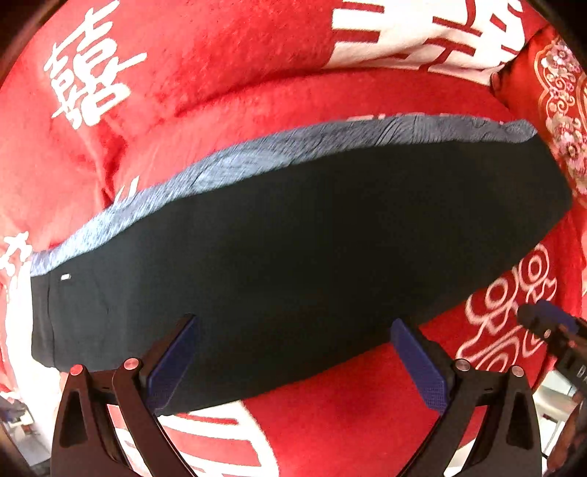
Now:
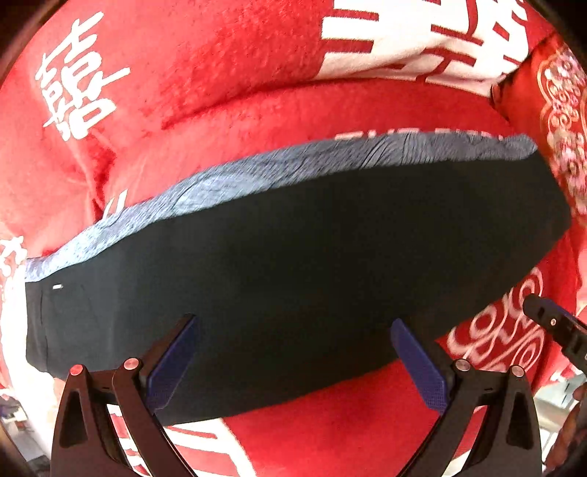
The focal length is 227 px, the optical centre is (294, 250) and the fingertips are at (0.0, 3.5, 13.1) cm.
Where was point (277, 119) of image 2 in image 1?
[290, 104]
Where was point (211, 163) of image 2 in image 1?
[228, 145]
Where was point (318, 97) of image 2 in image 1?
[328, 85]
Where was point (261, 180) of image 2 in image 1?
[282, 156]
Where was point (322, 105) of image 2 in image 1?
[333, 92]
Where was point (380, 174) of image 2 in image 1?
[394, 151]
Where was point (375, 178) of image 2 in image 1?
[389, 155]
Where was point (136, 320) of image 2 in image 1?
[147, 308]
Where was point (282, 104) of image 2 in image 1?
[294, 91]
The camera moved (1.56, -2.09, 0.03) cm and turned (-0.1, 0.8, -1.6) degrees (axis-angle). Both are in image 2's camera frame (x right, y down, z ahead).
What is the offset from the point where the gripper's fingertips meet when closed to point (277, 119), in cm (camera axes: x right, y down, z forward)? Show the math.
In image 1: (290, 104)
Lens distortion: too large to triangulate
Estimated depth ≈ 20.2 cm
Right of the camera ≈ -1.7 cm
Down from the camera ≈ -13.3 cm
From the fingertips = (right, down, depth) - fingertips = (-1.7, -13.3, 20.2) - (0.0, 3.5, 13.1) = (-1.7, -16.8, 7.1) cm
Would closing now pinch that exact spot? no
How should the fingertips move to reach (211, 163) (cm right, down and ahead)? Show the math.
In image 1: (228, 145)
Lens distortion: too large to triangulate
Estimated depth ≈ 20.0 cm
Right of the camera ≈ -8.1 cm
Down from the camera ≈ -8.5 cm
From the fingertips = (right, down, depth) - fingertips = (-8.1, -8.5, 20.0) - (0.0, 3.5, 13.1) = (-8.1, -12.0, 6.9) cm
Would closing now pinch that exact spot? no
